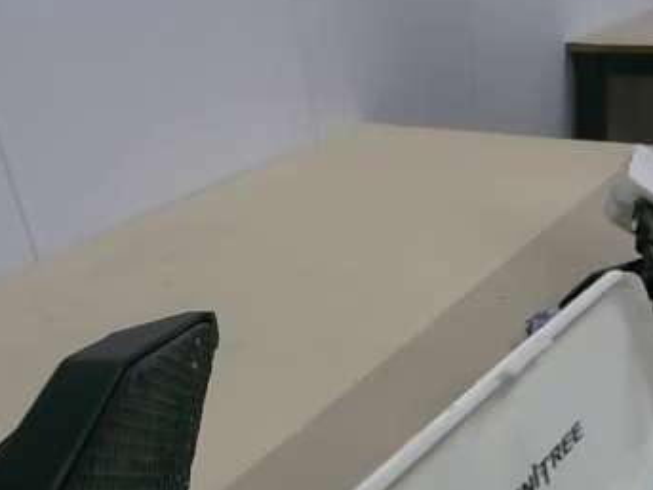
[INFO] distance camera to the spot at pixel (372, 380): 41.3 cm.
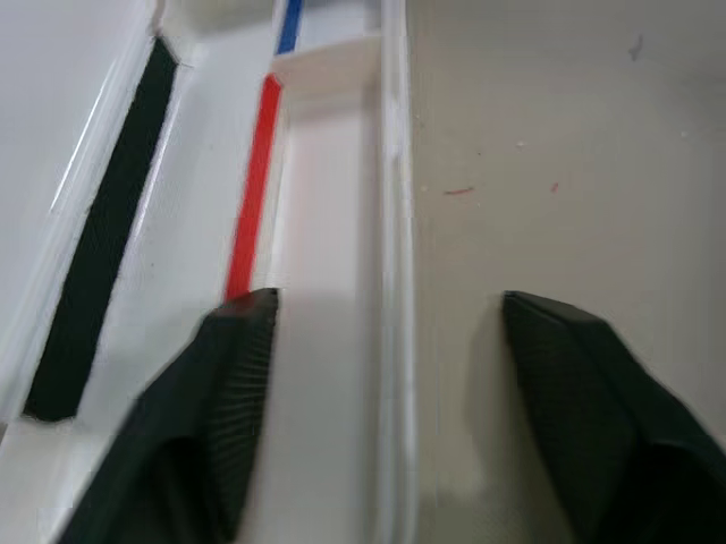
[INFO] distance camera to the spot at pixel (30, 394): 9.0 cm.
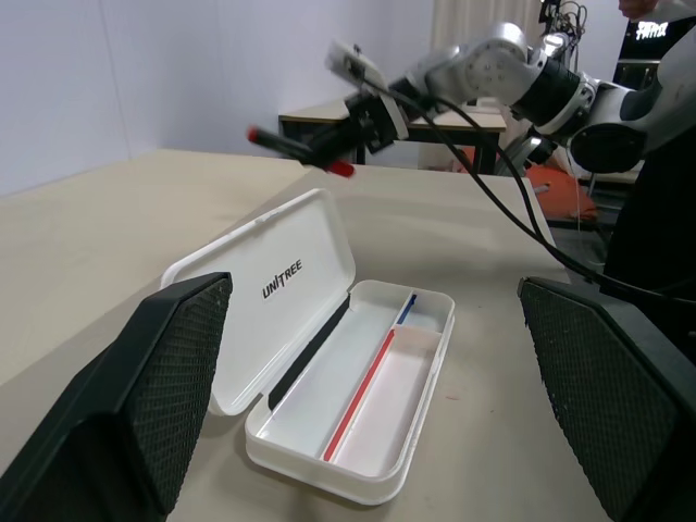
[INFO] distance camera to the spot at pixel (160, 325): 6.8 cm.
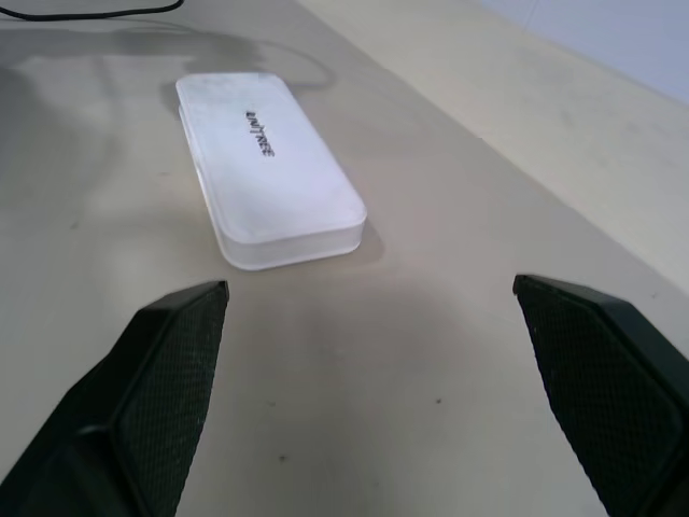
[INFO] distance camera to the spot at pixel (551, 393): 8.5 cm.
